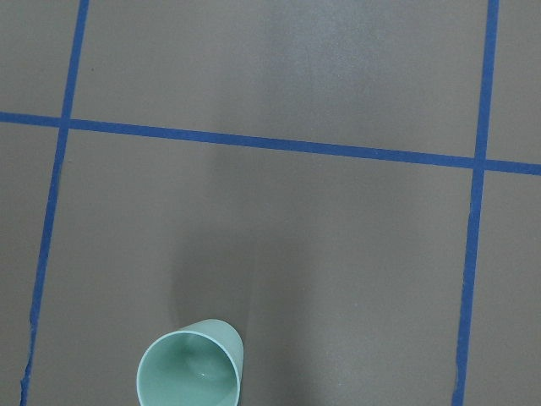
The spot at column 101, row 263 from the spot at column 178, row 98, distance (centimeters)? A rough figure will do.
18 centimeters
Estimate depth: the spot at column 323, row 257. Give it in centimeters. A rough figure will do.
36 centimeters
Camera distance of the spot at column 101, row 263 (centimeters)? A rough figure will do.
38 centimeters
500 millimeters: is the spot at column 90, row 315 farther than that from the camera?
nope
